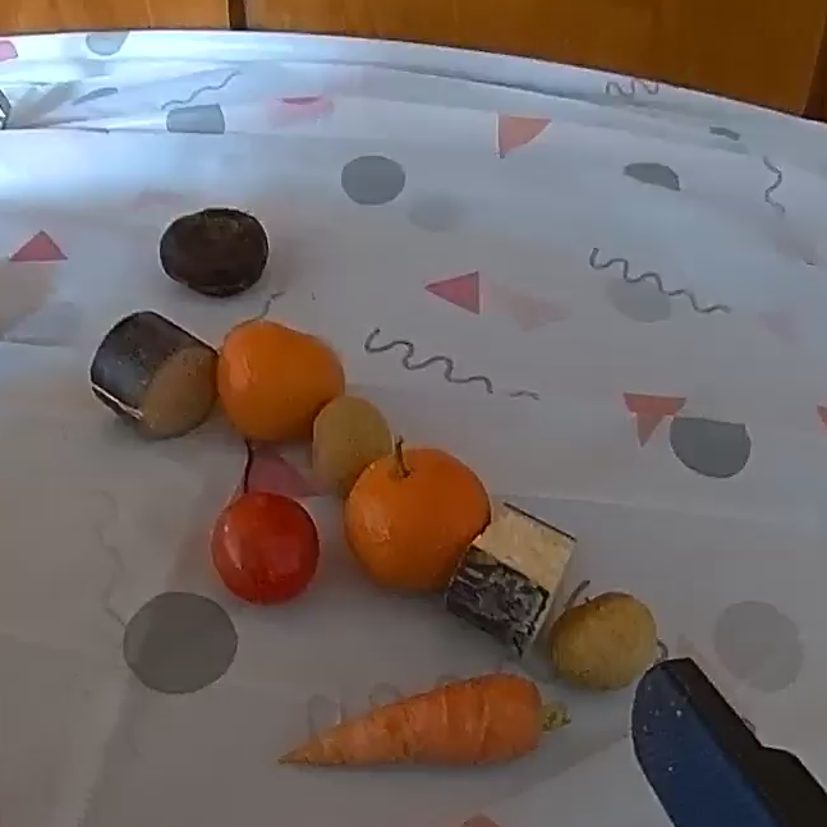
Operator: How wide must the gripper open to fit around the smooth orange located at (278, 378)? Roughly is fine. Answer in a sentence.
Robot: My estimate is 0.04 m.
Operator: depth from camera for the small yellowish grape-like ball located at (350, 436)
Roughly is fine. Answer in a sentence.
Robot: The small yellowish grape-like ball located at (350, 436) sits about 0.23 m away.
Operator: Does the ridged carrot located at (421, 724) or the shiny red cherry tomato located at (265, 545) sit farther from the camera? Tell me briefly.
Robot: the shiny red cherry tomato
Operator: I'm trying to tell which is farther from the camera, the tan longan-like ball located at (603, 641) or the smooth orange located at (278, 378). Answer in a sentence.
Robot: The smooth orange sits farther back.
